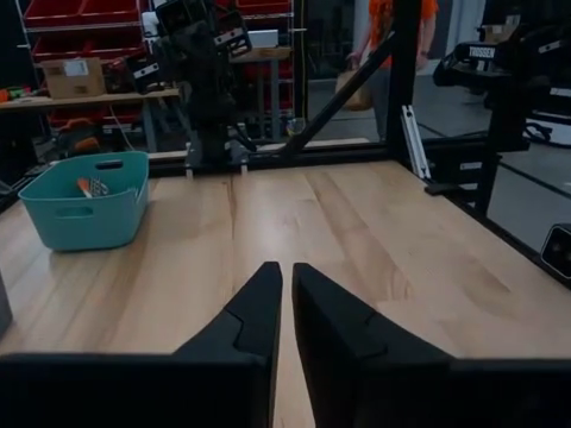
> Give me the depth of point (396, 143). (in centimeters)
~78.0 cm.
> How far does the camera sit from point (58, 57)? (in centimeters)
~351.7 cm.
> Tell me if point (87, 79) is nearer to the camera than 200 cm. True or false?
False.
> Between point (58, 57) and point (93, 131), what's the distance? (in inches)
~56.2 in.
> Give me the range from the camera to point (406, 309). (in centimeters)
~37.8 cm.
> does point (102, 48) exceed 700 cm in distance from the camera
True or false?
False.
